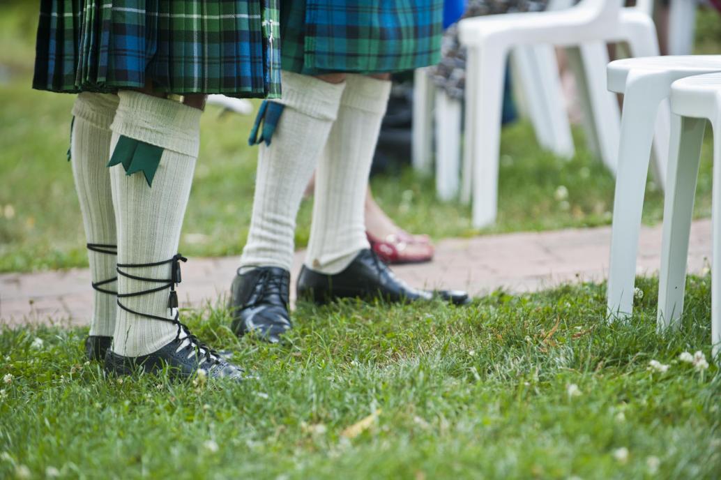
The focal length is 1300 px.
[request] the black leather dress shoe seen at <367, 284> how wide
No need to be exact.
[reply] Maybe 9 cm.
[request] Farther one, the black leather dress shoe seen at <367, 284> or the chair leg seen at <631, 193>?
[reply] The black leather dress shoe, it's more distant.
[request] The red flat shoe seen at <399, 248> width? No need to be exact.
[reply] Roughly 7 cm.
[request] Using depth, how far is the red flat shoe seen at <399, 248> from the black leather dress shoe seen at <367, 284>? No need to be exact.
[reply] ~44 cm
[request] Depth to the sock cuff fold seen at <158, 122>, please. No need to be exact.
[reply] I'd estimate 187 cm.
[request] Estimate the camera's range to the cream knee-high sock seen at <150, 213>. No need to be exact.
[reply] The cream knee-high sock seen at <150, 213> sits about 189 cm away.
